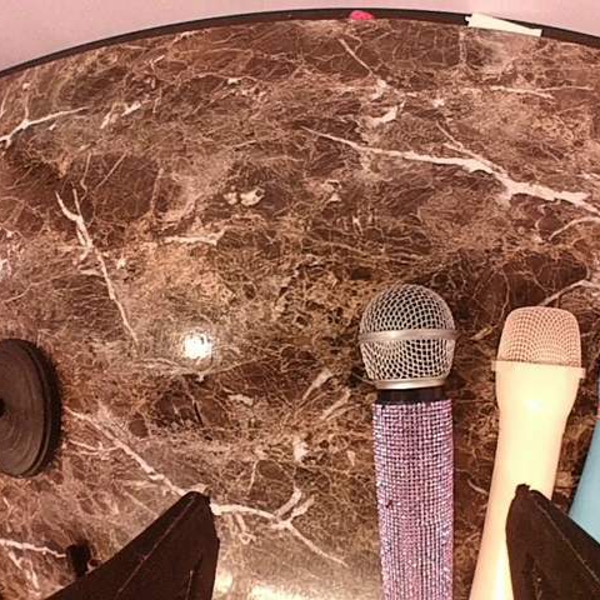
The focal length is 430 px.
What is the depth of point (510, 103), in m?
0.268
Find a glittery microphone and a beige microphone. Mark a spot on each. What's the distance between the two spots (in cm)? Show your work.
Glittery microphone: pixel (406, 340), depth ≈ 19.6 cm
Beige microphone: pixel (538, 369), depth ≈ 18.9 cm
Difference in the image plane ≈ 6.4 cm
Depth difference = 19.6 − 18.9 = 0.7 cm
Distance = √(difference in the image plane² + depth difference²) = √(6.4² + 0.7²) = 6.4 cm
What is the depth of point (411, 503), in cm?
19.0
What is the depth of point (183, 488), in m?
0.243
